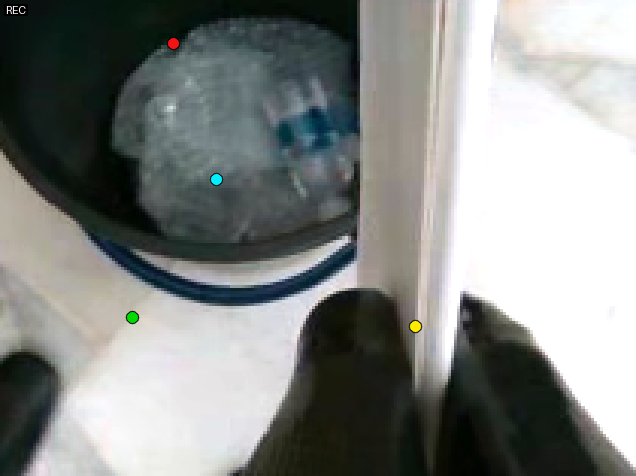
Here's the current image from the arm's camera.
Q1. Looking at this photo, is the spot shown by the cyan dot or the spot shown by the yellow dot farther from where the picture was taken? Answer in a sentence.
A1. As for the spot shown by the cyan dot and the spot shown by the yellow dot, the farther away is the spot shown by the cyan dot.

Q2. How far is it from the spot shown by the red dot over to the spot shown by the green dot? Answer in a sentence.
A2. The distance separating the spot shown by the red dot and the spot shown by the green dot is roughly 242 millimeters.

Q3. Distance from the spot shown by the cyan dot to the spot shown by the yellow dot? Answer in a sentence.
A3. The Euclidean distance from the spot shown by the yellow dot to the spot shown by the cyan dot measures 555 millimeters.

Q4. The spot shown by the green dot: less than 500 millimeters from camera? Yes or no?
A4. no

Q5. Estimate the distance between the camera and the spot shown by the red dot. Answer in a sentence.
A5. The image puts the spot shown by the red dot at a depth of 646 millimeters.

